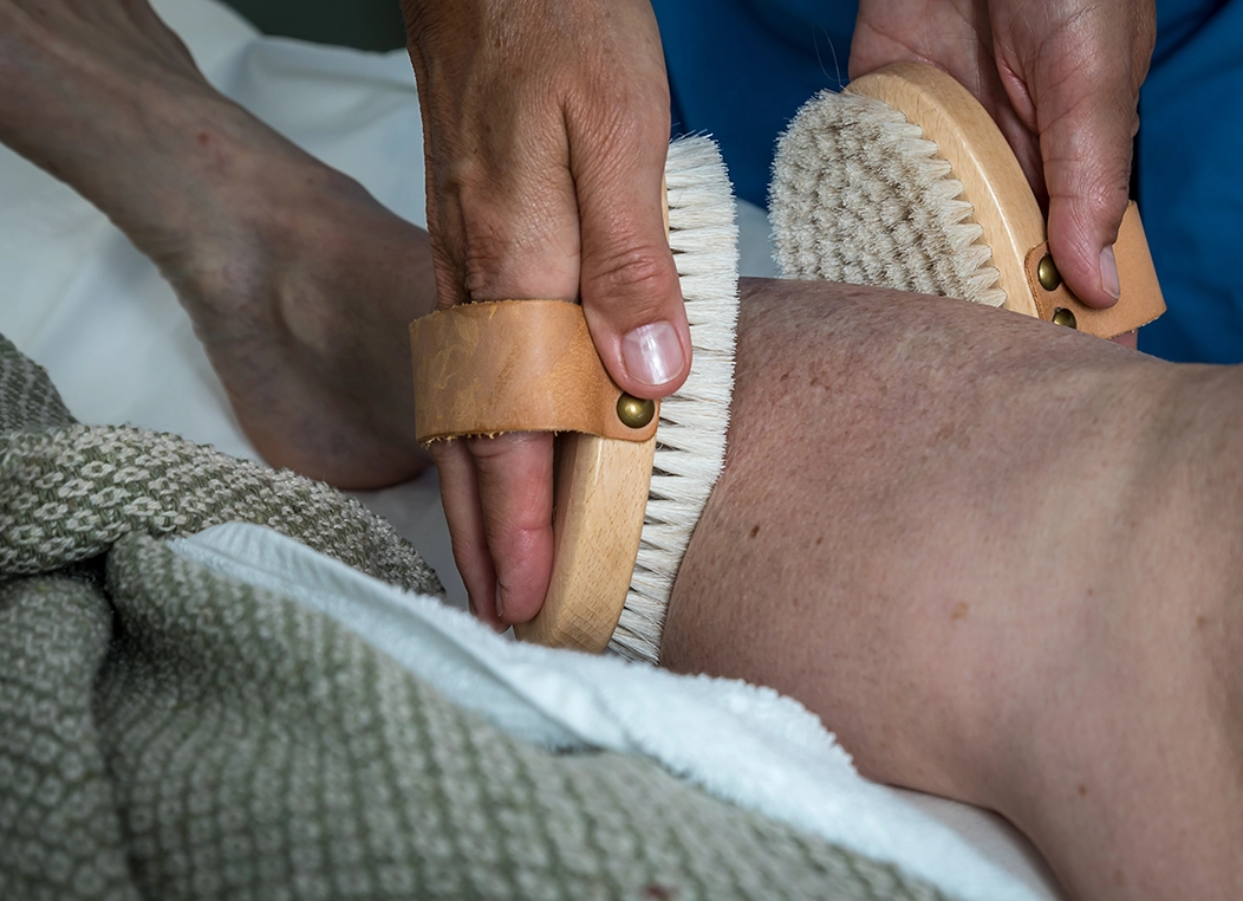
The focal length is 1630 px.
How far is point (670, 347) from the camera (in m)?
0.38
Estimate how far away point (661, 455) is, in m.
0.40
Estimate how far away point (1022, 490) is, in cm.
34.4
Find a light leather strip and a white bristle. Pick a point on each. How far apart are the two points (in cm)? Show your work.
Light leather strip: at (512, 373), depth ≈ 37.5 cm
White bristle: at (698, 391), depth ≈ 39.9 cm
Gap in the image plane ≈ 4.4 cm
Depth gap = 39.9 − 37.5 = 2.4 cm
Distance = √(gap in the image plane² + depth gap²) = √(4.4² + 2.4²) = 5.0 cm
